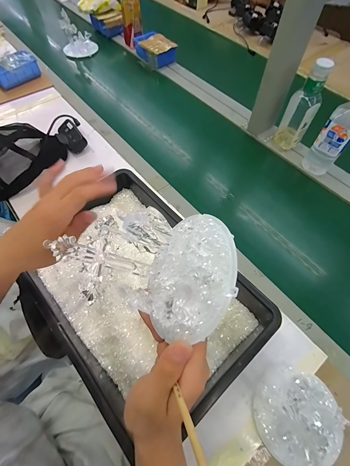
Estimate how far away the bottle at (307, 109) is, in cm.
59.2
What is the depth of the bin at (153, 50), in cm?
86.9
